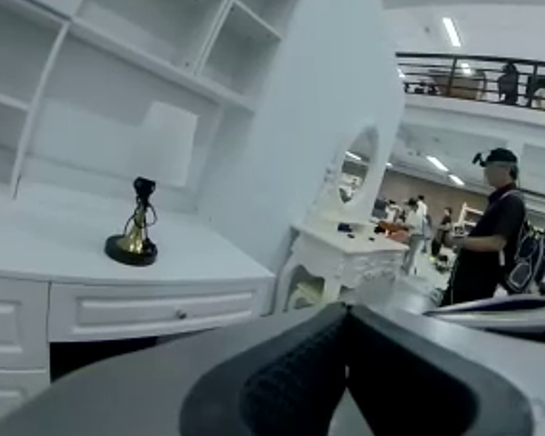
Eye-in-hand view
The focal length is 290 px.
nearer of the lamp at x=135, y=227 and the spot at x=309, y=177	The lamp at x=135, y=227
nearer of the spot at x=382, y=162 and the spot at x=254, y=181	The spot at x=254, y=181
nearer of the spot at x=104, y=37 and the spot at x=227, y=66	The spot at x=104, y=37
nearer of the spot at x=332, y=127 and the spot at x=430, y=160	The spot at x=332, y=127
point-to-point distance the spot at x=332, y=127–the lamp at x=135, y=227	1.49 meters
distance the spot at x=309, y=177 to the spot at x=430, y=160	4.38 meters
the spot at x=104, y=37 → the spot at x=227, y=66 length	0.61 meters
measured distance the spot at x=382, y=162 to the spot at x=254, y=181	1.47 meters
